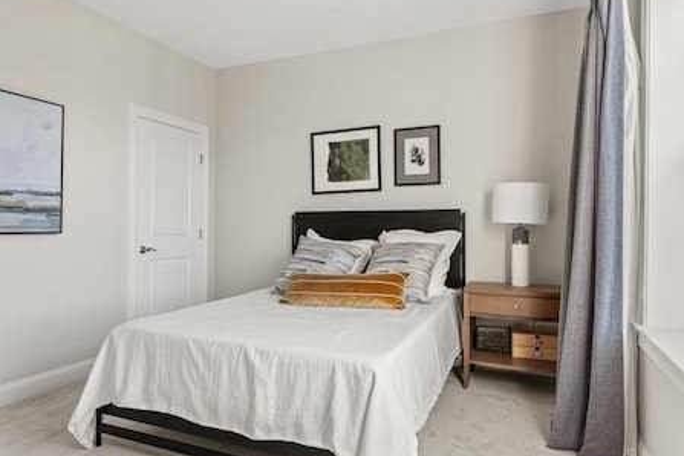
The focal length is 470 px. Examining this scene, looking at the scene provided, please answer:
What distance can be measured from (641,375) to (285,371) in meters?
1.57

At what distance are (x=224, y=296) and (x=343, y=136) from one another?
6.25 feet

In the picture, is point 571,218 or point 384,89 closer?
point 571,218

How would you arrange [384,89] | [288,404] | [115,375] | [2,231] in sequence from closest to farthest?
[288,404] < [115,375] < [2,231] < [384,89]

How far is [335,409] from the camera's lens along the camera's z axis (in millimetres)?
1719

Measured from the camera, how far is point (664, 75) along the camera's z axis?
6.59ft

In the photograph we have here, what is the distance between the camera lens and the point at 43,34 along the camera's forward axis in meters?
3.00

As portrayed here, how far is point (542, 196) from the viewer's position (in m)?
3.09

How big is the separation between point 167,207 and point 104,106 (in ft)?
3.10

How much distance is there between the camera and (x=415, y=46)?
3735 mm

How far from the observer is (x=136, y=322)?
2272 mm

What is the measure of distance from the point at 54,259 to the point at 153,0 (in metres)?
1.86

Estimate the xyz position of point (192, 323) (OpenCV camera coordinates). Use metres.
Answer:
(-0.72, 0.46, 2.24)

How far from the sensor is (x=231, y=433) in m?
1.94

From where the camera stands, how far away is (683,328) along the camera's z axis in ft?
6.38

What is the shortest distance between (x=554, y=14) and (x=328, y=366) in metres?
3.02

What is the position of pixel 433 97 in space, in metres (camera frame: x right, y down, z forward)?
(0.72, -1.03, 3.69)

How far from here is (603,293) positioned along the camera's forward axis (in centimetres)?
208

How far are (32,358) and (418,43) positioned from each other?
3533 millimetres

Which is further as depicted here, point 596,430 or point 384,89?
point 384,89

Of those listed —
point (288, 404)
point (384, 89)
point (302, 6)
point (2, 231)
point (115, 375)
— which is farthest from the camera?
point (384, 89)

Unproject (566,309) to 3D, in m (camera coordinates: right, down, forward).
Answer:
(1.09, 0.40, 2.27)

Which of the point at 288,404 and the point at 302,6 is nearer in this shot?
the point at 288,404
